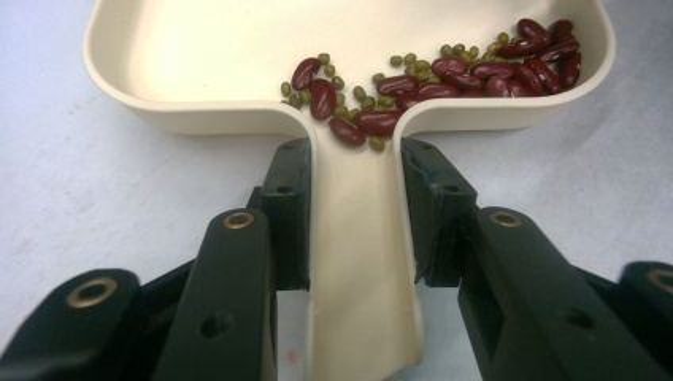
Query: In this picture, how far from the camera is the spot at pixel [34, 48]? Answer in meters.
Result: 0.153
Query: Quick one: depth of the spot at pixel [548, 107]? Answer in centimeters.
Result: 9.6
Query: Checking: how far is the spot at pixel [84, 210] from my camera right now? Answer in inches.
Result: 5.0
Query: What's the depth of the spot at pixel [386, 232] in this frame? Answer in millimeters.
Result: 100
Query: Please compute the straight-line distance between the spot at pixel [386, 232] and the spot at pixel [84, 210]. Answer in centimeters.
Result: 11.1
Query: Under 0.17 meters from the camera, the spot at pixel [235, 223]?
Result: Yes.
